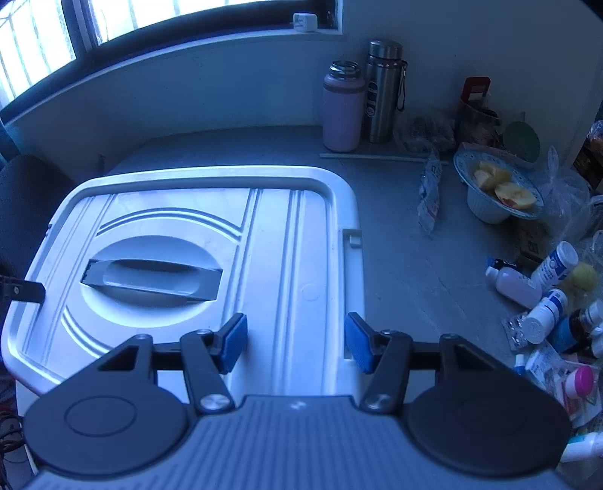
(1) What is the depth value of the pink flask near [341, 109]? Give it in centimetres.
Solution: 47.4 cm
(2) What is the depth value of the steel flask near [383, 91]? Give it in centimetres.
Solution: 47.4 cm
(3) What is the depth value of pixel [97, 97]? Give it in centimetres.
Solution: 52.5 cm
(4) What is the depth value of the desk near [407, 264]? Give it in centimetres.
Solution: 39.3 cm
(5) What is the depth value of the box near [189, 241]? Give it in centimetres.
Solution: 17.3 cm
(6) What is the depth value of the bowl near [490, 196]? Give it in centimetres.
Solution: 36.3 cm
